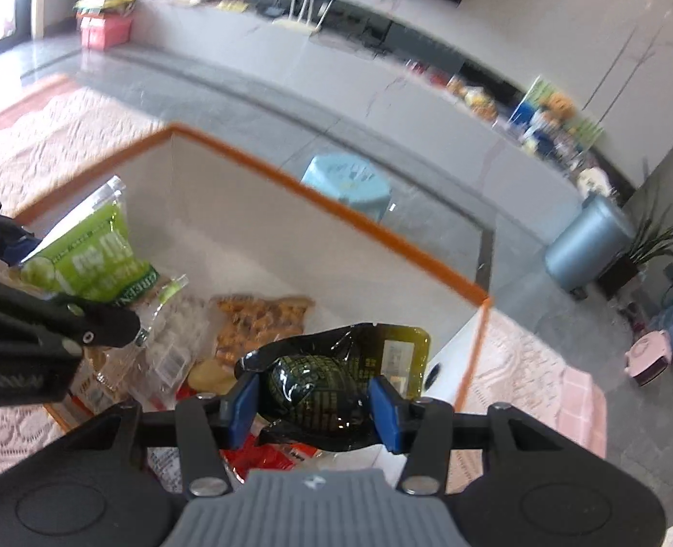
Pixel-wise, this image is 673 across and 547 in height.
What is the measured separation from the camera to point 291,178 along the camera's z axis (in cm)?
25.3

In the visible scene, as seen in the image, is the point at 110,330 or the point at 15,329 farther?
the point at 110,330

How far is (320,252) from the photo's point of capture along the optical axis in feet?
0.91

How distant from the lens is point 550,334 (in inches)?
43.31

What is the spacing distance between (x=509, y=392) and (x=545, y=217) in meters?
1.30

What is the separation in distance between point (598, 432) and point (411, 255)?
41.8 centimetres

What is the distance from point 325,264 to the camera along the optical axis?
282mm

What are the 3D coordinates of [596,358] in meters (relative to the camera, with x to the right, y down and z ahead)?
(1.035, 0.311, 1.128)

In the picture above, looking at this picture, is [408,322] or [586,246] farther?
[586,246]

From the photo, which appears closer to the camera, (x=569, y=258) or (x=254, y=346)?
(x=254, y=346)

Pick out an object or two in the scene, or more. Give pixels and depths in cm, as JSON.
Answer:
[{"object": "dark shiny pack", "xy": [321, 386], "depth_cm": 12.5}]

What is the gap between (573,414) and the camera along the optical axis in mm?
370

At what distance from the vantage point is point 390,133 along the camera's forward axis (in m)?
1.46

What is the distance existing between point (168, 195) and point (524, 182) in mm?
1419

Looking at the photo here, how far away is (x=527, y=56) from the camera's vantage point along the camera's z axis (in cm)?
118.3

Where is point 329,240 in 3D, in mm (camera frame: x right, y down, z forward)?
(-5, -24, 264)

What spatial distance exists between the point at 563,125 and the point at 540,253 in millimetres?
590

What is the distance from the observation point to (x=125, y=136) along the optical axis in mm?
407
